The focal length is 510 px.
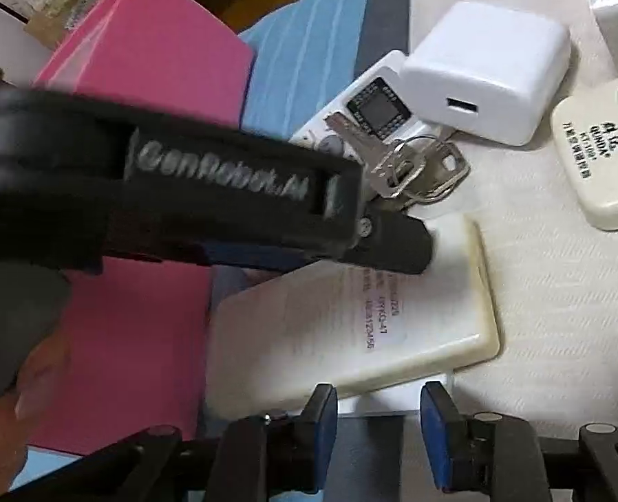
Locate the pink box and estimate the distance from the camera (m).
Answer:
(155,60), 0.274 m

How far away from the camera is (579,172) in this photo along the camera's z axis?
145 millimetres

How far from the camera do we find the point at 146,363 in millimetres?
225

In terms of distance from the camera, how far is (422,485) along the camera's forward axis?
152 millimetres

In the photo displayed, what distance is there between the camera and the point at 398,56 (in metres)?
0.225

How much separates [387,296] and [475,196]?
0.053 m

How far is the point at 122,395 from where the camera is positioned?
0.210 m

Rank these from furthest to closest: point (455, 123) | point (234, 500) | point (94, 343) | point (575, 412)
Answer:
1. point (94, 343)
2. point (455, 123)
3. point (575, 412)
4. point (234, 500)

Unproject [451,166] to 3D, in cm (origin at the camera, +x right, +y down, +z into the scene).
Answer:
(5.6, -3.4, 19.6)

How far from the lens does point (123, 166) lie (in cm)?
8.4

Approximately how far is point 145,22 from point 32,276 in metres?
0.215

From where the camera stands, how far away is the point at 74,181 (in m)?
0.077

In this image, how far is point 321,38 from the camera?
0.996 ft

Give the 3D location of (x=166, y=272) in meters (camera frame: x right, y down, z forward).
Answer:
(-0.071, 0.010, 0.248)

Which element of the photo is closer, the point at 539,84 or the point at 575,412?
the point at 575,412

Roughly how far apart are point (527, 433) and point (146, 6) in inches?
11.81

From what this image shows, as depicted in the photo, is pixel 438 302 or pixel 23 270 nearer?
pixel 23 270

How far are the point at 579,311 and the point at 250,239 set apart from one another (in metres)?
0.105

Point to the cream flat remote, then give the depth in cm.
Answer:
[361,314], 17.3 cm
